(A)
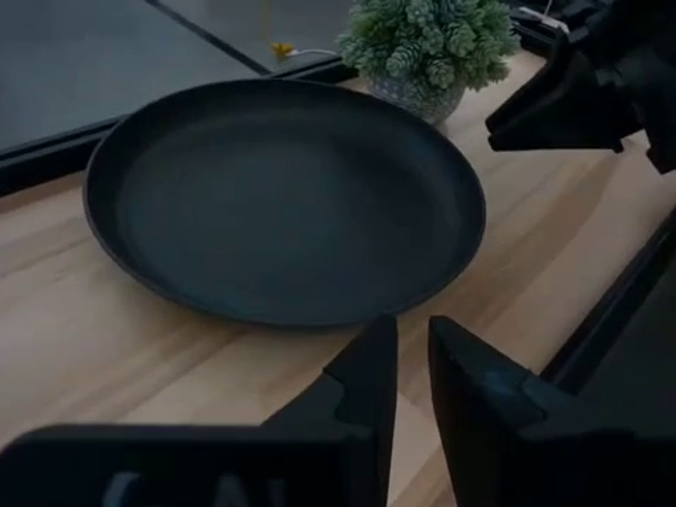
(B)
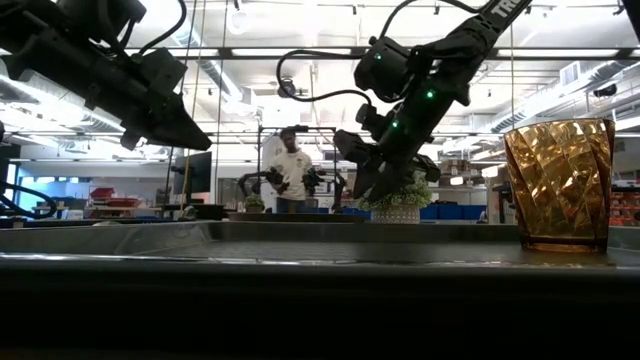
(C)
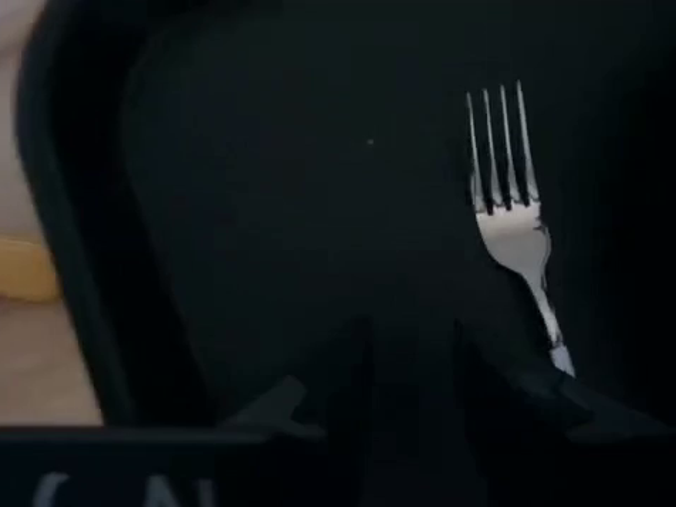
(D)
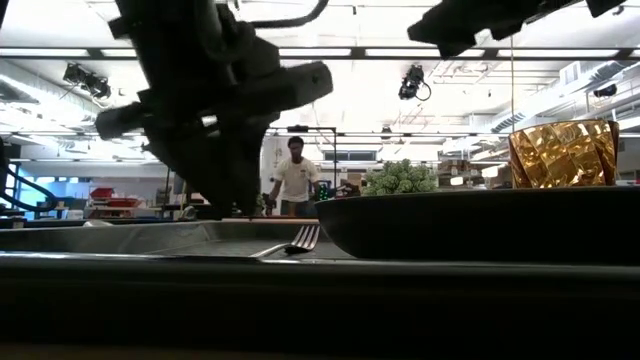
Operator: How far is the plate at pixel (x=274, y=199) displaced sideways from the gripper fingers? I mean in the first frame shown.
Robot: 8.0 cm left
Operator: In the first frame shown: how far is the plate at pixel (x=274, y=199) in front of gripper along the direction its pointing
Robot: 20.7 cm
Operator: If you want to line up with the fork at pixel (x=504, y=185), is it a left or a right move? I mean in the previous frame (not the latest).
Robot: right
